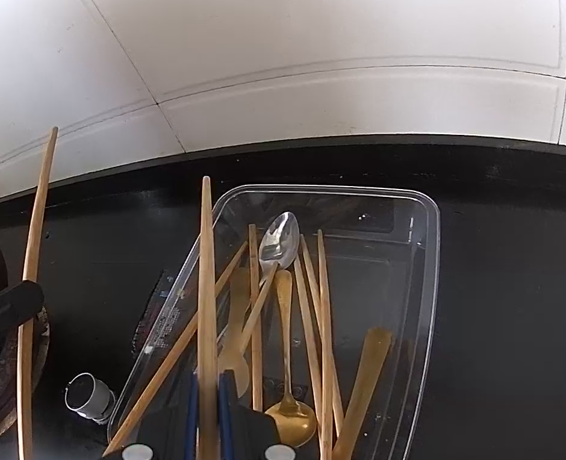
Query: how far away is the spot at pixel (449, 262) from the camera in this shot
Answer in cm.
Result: The spot at pixel (449, 262) sits about 30.4 cm away.
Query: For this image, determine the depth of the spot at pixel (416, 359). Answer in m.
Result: The depth is 0.257 m.
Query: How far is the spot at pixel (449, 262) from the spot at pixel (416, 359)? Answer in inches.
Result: Roughly 3.7 in.
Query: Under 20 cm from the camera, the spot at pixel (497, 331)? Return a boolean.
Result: false
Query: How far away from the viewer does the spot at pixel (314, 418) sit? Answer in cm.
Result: Maybe 24.5 cm.
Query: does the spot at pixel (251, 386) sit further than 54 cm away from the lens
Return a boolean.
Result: false
